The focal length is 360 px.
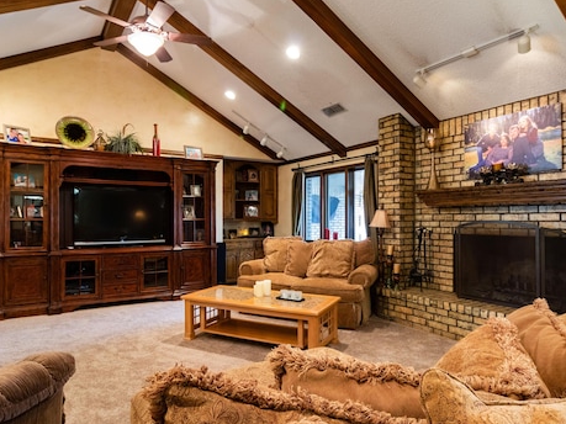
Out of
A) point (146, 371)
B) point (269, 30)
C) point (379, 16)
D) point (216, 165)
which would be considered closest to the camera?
point (146, 371)

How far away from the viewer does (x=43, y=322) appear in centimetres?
414

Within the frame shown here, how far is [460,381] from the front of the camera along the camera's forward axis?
2.19 ft

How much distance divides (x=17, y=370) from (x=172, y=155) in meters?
4.86

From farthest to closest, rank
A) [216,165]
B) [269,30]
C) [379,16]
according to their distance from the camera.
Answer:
1. [216,165]
2. [269,30]
3. [379,16]

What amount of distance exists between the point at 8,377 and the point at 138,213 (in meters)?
4.15

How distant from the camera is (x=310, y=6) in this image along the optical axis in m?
3.44

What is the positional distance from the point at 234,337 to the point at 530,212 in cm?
312

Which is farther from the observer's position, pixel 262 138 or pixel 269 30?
pixel 262 138

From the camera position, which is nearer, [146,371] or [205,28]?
[146,371]

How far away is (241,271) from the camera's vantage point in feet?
15.8

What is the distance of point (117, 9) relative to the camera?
14.6ft

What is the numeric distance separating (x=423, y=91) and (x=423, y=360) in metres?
2.82

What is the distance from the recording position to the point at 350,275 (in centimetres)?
417

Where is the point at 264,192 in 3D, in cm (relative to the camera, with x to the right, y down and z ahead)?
(-37, -37, 711)

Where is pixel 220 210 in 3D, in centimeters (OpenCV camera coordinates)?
(-111, -3, 633)

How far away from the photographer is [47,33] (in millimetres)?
4516

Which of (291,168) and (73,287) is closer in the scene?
(73,287)

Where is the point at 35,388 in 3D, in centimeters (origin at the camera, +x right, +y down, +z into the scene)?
(-99, 70, 140)

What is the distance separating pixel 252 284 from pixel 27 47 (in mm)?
4220

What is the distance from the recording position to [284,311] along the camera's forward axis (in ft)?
10.1

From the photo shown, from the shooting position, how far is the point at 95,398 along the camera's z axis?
2344 mm

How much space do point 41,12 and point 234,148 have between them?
11.0ft
